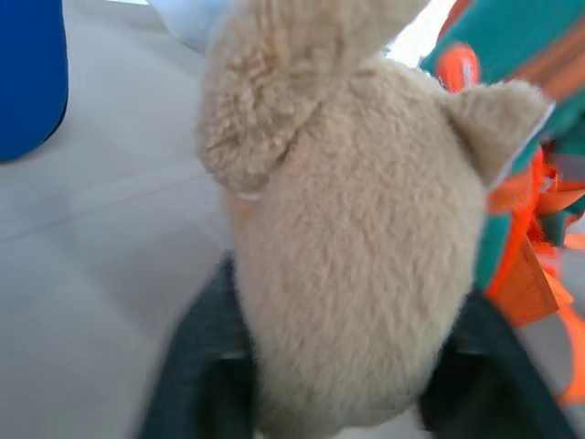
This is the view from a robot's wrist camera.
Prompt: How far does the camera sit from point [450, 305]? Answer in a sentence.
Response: The distance between the lens and point [450, 305] is 0.058 m.

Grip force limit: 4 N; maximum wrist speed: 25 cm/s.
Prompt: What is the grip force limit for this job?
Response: 4 N

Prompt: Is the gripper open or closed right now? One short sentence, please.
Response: The gripper looks partly open, with its dark fingers apart on either side of the plush toy.

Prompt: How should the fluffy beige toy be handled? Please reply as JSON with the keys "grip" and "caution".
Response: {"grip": "gentle but secure hold around the body", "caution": "avoid pulling on the small parts that stick out"}

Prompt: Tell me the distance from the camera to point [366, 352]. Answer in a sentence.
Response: The camera's distance to point [366, 352] comes out to 0.057 m.

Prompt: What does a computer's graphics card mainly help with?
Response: Rendering images and video

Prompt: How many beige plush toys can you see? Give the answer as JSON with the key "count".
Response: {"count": 1}

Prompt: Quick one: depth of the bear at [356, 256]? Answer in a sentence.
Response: The z-distance from the camera to the bear at [356, 256] is 0.056 m.

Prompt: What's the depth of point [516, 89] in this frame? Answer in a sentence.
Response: In camera coordinates, point [516, 89] has a depth of 0.061 m.

